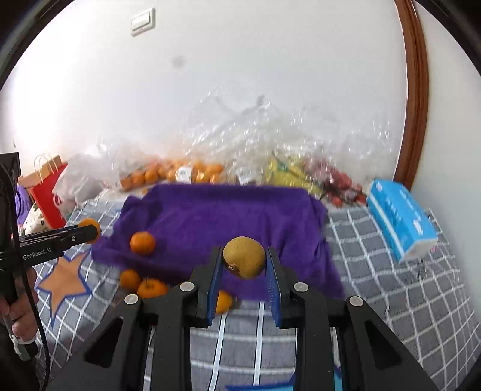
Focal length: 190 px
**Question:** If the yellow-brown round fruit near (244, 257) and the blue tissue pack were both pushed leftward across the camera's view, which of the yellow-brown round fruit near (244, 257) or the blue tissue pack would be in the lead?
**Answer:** the yellow-brown round fruit

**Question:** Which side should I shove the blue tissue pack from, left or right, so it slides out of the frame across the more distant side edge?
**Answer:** right

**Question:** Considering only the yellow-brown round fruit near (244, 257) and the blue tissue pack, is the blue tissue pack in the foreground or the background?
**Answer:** the background

